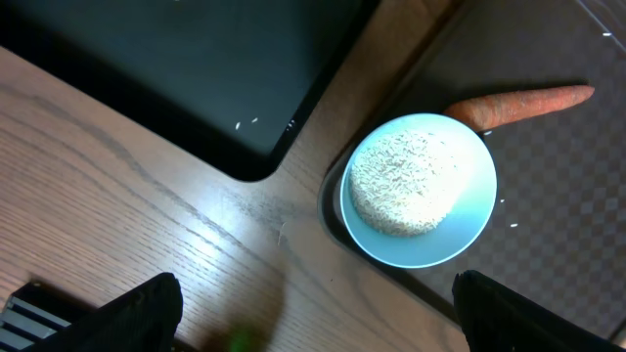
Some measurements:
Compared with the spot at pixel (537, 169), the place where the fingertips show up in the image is lower.
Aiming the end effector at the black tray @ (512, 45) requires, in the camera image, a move up.
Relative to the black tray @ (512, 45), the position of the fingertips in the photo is lower.
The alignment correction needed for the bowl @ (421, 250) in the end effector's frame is 88 millimetres to the right and 100 millimetres down.
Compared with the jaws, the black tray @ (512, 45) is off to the right.
